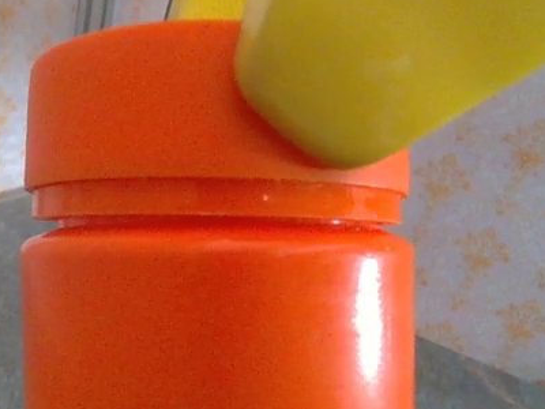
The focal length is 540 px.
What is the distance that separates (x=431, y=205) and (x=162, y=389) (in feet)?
2.014

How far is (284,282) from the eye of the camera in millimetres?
51

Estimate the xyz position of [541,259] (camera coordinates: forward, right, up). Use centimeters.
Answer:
(60.8, 29.1, -6.1)

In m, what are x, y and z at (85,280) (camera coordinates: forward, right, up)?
(0.052, -0.019, -0.008)

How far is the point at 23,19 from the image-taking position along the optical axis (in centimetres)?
62.0

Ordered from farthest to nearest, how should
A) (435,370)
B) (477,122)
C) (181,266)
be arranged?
(477,122)
(435,370)
(181,266)

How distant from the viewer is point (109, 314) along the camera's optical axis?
0.168 feet

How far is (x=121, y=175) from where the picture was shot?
0.173 ft

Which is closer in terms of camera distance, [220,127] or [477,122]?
[220,127]

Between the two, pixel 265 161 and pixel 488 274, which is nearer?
pixel 265 161

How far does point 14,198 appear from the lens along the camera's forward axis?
25.54 inches

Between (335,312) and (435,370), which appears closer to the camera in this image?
(335,312)

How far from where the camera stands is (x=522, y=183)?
599 mm

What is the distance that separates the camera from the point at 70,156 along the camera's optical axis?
5.5 cm

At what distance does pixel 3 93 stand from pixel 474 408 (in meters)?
0.615

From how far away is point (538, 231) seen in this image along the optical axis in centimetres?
60.4

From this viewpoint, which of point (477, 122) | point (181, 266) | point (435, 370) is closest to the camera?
point (181, 266)

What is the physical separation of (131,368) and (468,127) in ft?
1.987

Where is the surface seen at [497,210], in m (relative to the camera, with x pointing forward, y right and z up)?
(0.612, 0.245, -0.008)

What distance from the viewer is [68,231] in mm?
57

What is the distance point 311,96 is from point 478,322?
65.0 centimetres

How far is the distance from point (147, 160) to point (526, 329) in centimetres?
66.4
